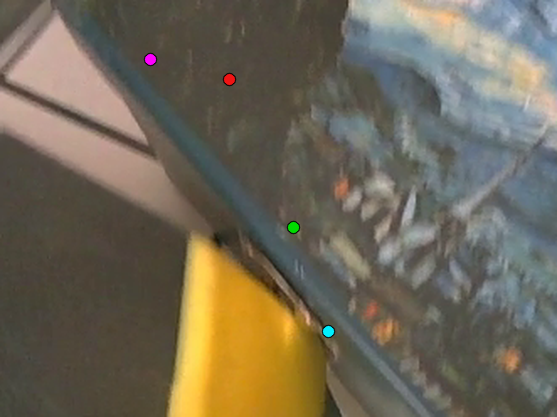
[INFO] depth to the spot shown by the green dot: 103 mm
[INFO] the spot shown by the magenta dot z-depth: 120 mm
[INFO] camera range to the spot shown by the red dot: 117 mm
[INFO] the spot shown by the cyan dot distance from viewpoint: 104 mm
